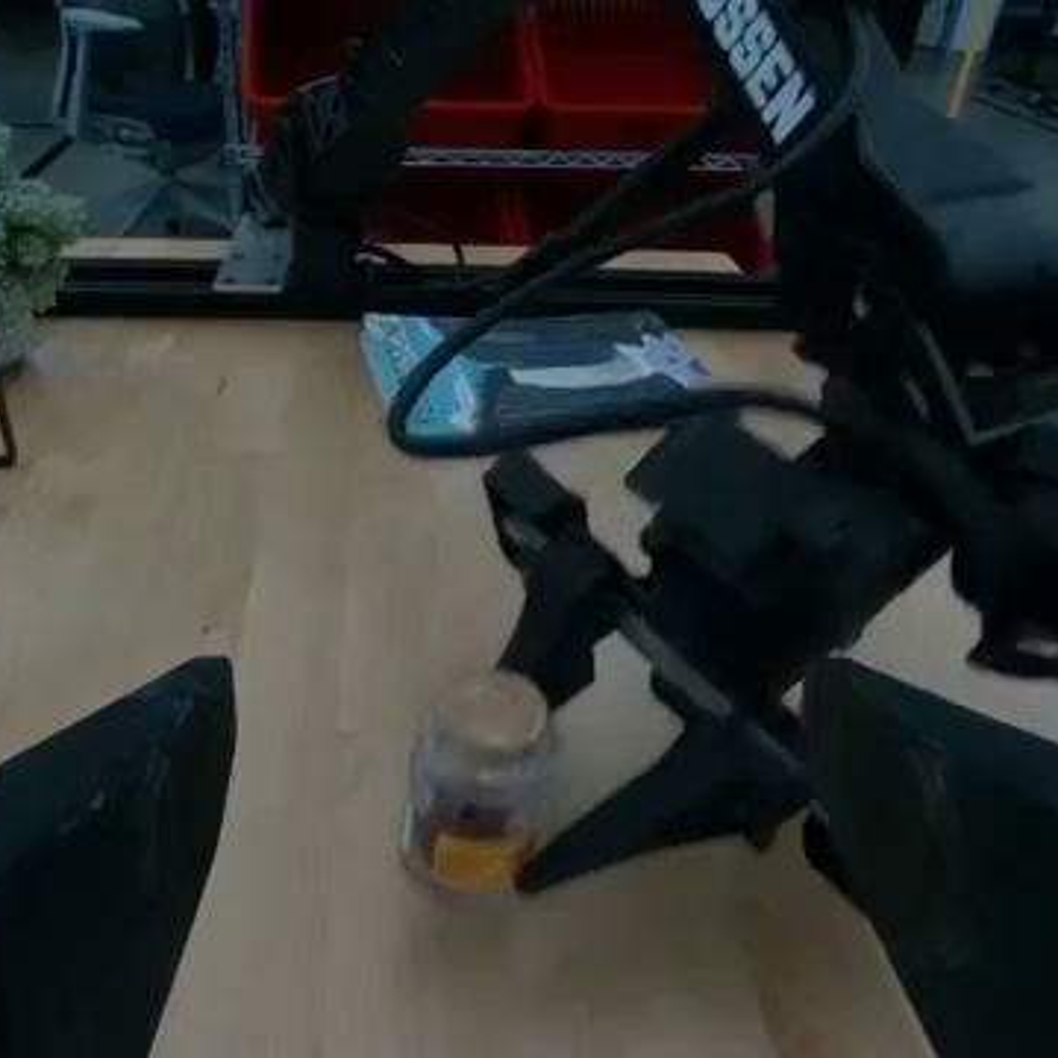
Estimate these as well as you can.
The width across the small cork-topped spice jar at (483, 739) works out to 3.5 cm.
At its longest, the small cork-topped spice jar at (483, 739) measures roughly 6.0 cm.
From where the picture was taken, the small cork-topped spice jar at (483, 739) is about 24.8 cm away.
